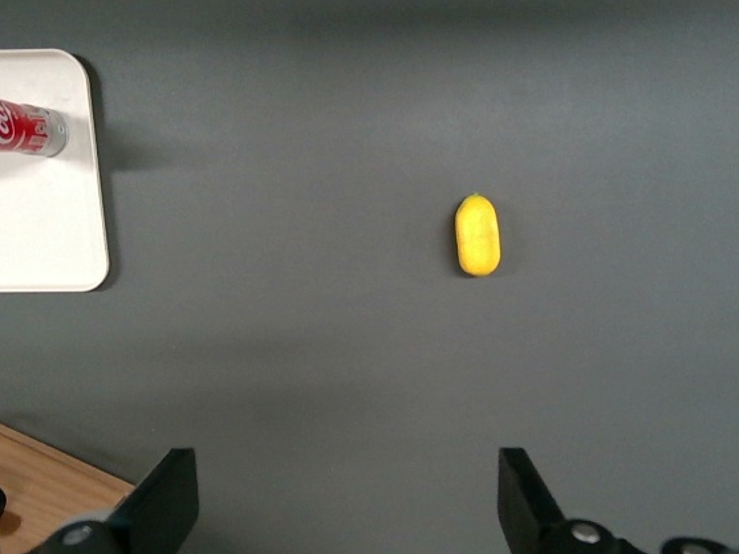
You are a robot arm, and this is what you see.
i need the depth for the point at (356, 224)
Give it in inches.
22.7

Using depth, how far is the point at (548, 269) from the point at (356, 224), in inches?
8.8

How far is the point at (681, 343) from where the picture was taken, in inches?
23.3

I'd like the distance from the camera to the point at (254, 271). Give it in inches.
23.2

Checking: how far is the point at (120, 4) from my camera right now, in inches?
21.4

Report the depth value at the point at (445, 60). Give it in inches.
21.4

